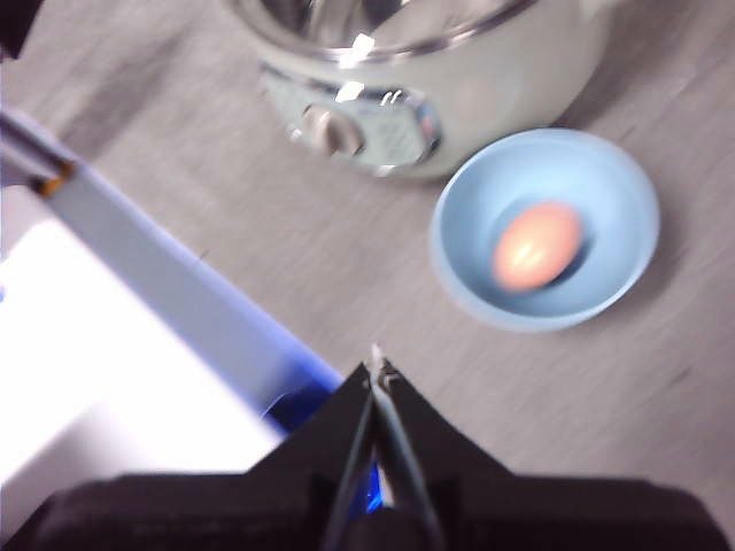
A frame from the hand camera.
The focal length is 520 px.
Query: In the displayed image, does the steamer lie down or up relative to the egg? Return JSON.
Result: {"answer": "up"}
Query: The plate at (x=620, y=188) is where the steamer has to end up. Which way does it move, left or right? Return JSON.
Result: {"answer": "right"}
Query: Is the gripper opening of 3cm wide enough to fit around the egg? Return JSON.
Result: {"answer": false}
